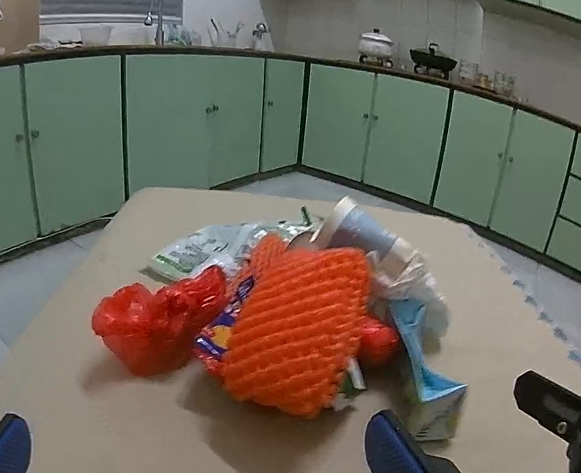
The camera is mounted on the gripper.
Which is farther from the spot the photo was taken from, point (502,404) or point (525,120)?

point (525,120)

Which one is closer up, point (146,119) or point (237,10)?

point (146,119)

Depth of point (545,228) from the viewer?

1.93 m

